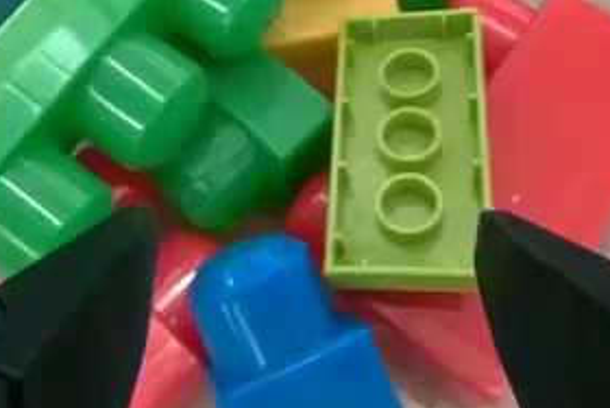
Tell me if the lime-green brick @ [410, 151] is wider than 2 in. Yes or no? No.
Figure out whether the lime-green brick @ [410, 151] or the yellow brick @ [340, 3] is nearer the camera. lime-green brick
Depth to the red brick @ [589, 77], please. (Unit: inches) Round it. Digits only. 7
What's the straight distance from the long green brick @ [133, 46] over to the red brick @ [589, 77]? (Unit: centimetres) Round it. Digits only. 11
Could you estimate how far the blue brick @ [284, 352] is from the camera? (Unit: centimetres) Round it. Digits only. 14
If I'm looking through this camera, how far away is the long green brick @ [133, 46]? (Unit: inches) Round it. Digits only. 6
